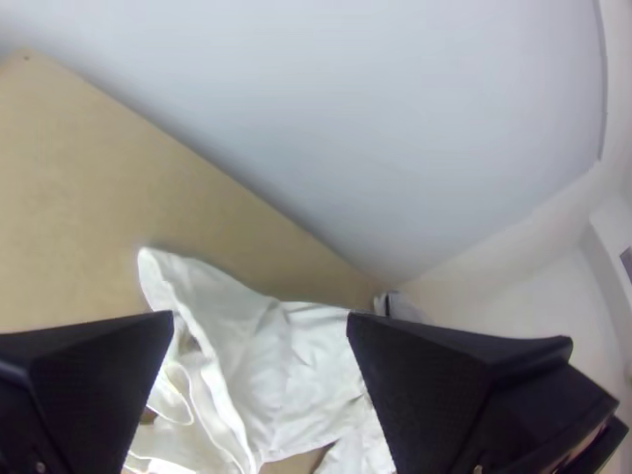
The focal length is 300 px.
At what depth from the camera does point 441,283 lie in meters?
1.443

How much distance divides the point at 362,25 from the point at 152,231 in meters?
0.525

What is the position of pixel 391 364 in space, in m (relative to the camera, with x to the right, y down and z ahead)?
(0.023, 0.036, 0.080)

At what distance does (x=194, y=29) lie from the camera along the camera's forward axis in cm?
42.7

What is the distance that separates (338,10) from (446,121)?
0.389m

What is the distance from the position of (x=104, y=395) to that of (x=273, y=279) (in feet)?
1.322

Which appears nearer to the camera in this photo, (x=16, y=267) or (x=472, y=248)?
(x=16, y=267)

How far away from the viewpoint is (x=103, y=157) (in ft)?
0.895

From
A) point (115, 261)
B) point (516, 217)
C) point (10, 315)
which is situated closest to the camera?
point (10, 315)

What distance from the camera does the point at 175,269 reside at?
0.874 ft

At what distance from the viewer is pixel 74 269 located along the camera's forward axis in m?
0.194

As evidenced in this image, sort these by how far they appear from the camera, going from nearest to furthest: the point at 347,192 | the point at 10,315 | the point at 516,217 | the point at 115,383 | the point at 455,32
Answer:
the point at 115,383, the point at 10,315, the point at 455,32, the point at 347,192, the point at 516,217

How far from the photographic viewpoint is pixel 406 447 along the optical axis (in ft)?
0.218

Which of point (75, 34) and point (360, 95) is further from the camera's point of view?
point (360, 95)

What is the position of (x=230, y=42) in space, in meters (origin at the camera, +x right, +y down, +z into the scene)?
(-0.142, -0.367, 0.467)

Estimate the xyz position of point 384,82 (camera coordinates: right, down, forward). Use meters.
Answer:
(0.160, -0.330, 0.589)

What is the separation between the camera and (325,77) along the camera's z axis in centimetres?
56.3

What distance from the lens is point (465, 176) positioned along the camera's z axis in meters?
0.863

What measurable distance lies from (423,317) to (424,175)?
39.7 cm

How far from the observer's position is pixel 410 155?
30.15 inches

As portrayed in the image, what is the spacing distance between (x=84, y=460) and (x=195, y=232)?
33.6 cm

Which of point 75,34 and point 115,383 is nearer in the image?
point 115,383

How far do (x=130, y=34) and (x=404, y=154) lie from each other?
0.695 m
